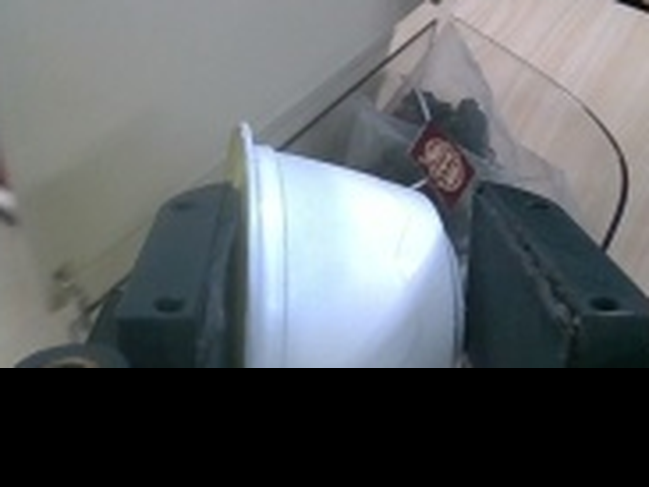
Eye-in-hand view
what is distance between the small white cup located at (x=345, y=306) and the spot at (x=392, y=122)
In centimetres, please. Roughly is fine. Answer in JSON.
{"answer_cm": 15}
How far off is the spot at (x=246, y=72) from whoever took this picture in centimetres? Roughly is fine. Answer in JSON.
{"answer_cm": 16}
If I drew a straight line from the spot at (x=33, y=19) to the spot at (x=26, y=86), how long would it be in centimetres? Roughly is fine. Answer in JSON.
{"answer_cm": 1}
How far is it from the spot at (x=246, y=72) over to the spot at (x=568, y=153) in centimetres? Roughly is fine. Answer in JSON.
{"answer_cm": 11}
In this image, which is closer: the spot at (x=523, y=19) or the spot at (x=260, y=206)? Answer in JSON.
{"answer": "spot at (x=260, y=206)"}
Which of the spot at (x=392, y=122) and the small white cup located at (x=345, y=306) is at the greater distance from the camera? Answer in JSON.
{"answer": "spot at (x=392, y=122)"}
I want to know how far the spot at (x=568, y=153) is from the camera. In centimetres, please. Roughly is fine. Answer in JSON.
{"answer_cm": 23}
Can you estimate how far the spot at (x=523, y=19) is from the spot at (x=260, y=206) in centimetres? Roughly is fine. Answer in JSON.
{"answer_cm": 46}
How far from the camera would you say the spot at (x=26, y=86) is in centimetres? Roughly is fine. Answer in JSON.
{"answer_cm": 11}
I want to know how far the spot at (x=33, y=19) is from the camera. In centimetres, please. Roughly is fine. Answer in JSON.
{"answer_cm": 11}
